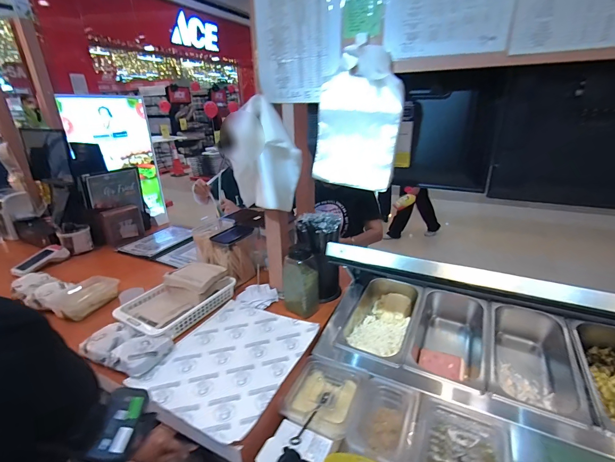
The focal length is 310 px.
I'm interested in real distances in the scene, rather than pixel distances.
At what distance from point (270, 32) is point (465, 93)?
1.467ft

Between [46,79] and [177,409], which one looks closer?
[177,409]

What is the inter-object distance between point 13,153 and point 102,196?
1.746 feet

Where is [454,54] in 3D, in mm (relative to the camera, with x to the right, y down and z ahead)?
(272, -328, 580)

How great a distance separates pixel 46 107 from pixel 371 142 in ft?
5.78

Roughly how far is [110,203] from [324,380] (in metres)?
1.21

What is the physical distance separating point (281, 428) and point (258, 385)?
9.7cm

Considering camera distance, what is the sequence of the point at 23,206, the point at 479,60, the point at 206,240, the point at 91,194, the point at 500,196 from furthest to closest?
the point at 23,206 > the point at 91,194 > the point at 206,240 > the point at 500,196 > the point at 479,60

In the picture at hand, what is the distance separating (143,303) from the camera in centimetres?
91.0

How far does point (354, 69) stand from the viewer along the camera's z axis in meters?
0.65

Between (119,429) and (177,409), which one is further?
(177,409)

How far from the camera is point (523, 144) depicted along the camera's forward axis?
0.65m

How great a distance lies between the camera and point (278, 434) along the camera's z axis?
62.0 cm

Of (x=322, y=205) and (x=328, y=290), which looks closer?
(x=328, y=290)

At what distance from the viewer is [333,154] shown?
28.07 inches

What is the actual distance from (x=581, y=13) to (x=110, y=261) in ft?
4.78

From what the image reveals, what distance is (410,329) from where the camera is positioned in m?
0.86

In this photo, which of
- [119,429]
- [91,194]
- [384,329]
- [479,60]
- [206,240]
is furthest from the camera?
[91,194]

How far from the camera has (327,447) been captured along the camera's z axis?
0.61m

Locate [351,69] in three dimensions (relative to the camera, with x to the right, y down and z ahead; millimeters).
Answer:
(92, -339, 656)

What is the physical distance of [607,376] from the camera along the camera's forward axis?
0.77 m

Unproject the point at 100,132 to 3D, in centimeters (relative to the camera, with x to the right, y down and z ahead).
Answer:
(-138.0, -65.6, 208.8)

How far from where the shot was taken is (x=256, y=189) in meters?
0.85
